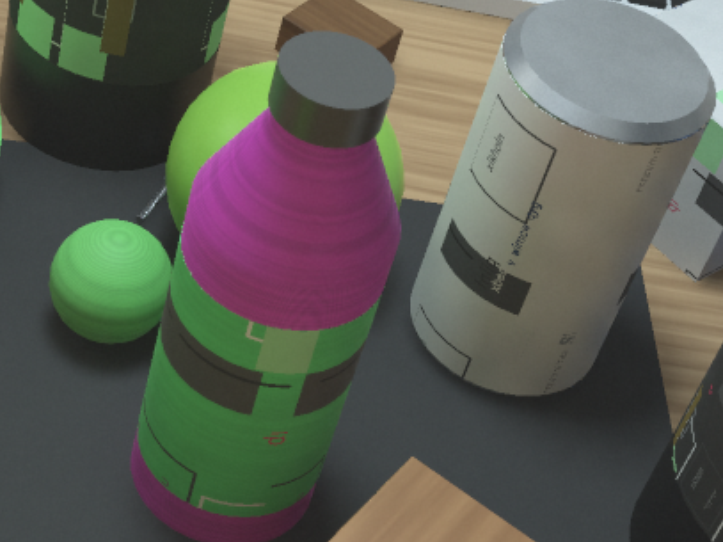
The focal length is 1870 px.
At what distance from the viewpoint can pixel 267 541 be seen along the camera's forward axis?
56.3cm

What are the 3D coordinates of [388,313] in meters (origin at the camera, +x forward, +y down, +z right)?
(0.643, 0.015, 0.009)

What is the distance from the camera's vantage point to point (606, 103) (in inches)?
21.60

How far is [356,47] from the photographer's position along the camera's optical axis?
1.557 feet

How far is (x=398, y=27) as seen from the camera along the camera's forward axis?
28.82 inches

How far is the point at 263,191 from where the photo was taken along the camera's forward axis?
475mm

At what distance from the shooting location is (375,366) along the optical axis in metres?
0.624

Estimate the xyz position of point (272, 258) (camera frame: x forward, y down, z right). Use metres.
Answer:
(0.478, -0.003, -0.023)

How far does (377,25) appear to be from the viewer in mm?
730

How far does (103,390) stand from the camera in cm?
58.9

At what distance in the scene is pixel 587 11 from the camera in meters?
0.579
